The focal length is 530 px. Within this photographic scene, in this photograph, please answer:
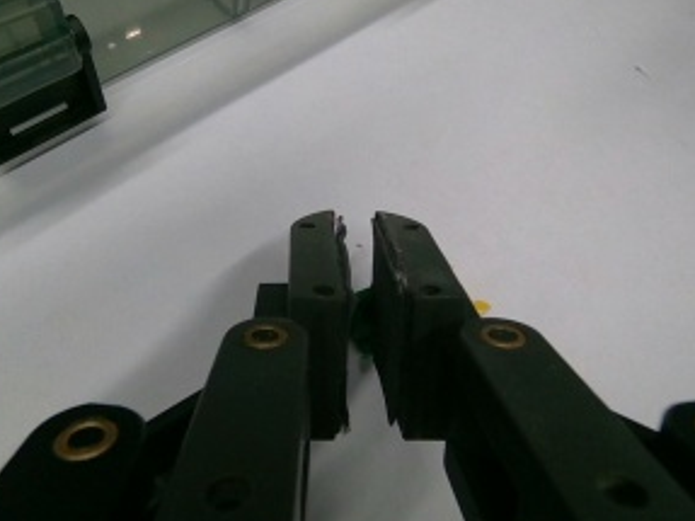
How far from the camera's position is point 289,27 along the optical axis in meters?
0.144

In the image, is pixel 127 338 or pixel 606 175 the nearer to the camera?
pixel 127 338

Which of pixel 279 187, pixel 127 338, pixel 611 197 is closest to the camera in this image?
pixel 127 338

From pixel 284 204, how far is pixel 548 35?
0.351ft

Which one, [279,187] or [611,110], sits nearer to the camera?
[279,187]

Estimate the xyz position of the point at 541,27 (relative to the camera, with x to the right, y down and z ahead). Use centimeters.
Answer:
(6.1, -7.3, 16.7)

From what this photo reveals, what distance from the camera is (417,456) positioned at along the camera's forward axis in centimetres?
10.3

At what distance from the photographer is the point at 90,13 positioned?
0.102 meters

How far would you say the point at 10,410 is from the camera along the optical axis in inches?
3.54

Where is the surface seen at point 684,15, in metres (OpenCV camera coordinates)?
(0.116, -0.085, 0.187)

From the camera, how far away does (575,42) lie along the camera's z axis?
0.168 m

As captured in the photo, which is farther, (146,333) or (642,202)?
(642,202)

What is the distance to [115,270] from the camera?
10.5 cm

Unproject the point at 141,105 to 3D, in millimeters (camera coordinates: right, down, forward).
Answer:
(-49, -37, 123)

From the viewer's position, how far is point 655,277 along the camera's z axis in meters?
0.135

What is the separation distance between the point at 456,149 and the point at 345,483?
0.086 metres

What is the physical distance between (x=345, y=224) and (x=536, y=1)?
0.365 feet

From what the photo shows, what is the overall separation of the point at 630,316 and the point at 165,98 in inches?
4.86

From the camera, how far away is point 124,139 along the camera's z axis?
0.387 feet

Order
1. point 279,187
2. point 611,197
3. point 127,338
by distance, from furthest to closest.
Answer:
point 611,197, point 279,187, point 127,338

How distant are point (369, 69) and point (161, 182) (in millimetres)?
65

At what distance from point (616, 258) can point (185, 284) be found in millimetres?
105

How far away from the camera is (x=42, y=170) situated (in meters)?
0.110
